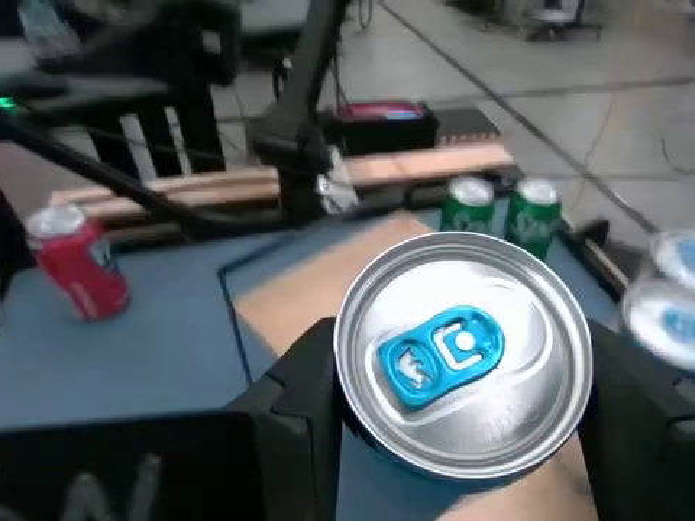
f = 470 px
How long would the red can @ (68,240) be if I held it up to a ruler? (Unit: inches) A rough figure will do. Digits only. 5
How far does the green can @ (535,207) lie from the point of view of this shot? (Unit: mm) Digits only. 573
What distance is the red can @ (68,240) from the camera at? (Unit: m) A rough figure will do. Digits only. 0.47
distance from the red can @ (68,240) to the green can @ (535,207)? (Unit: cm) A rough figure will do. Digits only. 51
